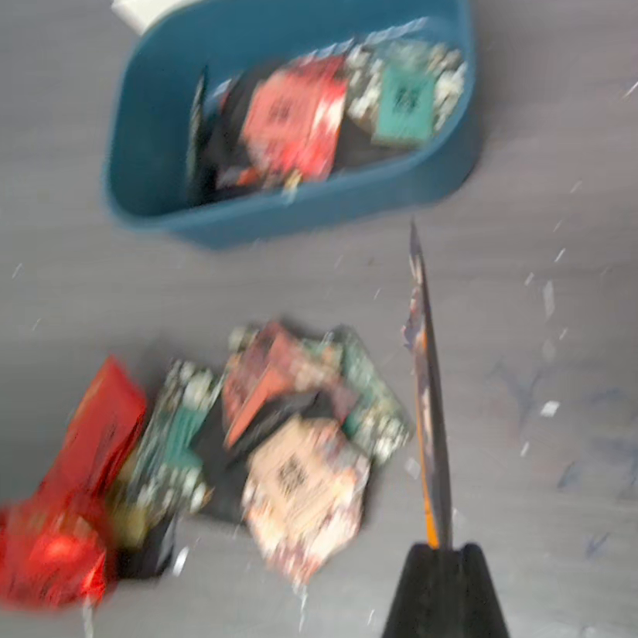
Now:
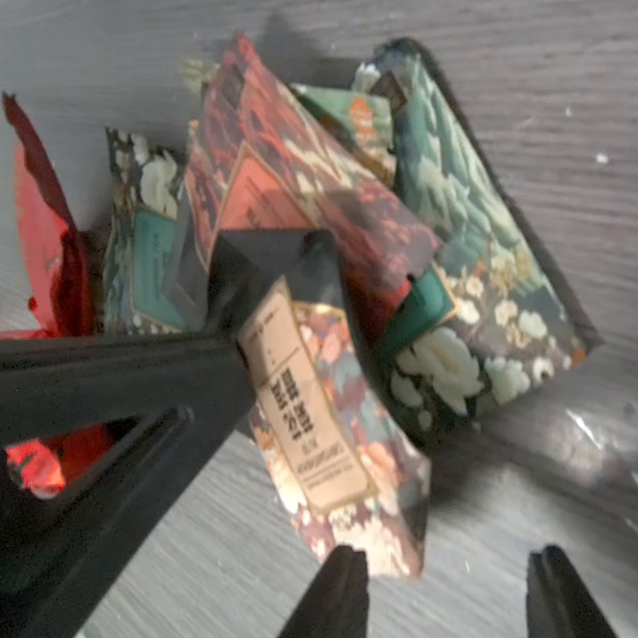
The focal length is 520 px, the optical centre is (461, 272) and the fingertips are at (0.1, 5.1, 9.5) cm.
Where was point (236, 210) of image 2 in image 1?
[262, 392]
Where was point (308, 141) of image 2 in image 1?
[305, 361]
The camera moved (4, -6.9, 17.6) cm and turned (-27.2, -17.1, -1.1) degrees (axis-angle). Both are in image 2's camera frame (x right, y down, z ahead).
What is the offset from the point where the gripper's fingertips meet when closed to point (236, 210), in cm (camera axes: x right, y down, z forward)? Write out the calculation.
In image 1: (262, 392)
Lens distortion: small
Without the rotation = (262, 392) rotated by (27.2, 17.1, 1.1) degrees = (428, 137)
Disparity in x = 428 - 236 = 192 px
Pixels from centre = 428 - 461 = -33 px
Depth = (focal length * move right - pixels from centre * move ahead) / disparity = (520 * 4 - (-33) * 17.6) / 192 = (2080 - (-580.8)) / 192 = 2660.8 / 192 = 13.9 cm
Right of the camera ~ -6.0 cm
Down from the camera ~ -1.5 cm
Offset = (right, down, depth) - fingertips = (-6.0, -1.5, 13.9) - (0.1, 5.1, 9.5) = (-6.1, -6.6, 4.4) cm
If I closed now, would that point be between the fingertips? no
